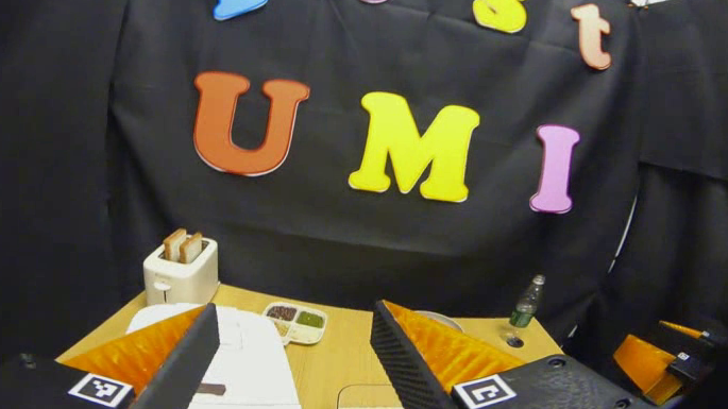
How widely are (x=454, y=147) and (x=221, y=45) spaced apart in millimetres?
713

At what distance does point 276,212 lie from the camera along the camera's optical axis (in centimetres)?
88.6

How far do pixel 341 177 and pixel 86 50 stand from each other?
0.796 metres

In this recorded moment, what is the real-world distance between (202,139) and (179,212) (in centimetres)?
24.7

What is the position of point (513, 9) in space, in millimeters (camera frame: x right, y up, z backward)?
(479, 620, -776)

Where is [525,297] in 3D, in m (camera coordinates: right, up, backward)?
(0.412, -0.274, -0.759)

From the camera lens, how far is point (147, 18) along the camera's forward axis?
670 millimetres

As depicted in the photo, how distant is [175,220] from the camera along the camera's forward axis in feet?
2.792

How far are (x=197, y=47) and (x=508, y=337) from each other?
1238mm

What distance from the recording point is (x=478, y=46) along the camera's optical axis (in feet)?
2.663

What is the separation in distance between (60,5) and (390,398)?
1.206 m

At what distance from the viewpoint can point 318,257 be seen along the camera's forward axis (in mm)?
918

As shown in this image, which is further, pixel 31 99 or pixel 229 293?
pixel 229 293

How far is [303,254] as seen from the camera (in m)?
0.911

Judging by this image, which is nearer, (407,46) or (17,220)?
(17,220)

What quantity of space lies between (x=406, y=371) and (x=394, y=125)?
830 millimetres

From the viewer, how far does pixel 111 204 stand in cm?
76.7

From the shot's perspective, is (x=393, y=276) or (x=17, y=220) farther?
(x=393, y=276)

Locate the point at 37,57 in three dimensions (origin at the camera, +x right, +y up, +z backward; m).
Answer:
(-0.717, 0.351, -0.417)

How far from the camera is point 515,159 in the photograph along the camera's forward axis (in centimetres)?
91.1

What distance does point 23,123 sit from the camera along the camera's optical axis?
17.38 inches
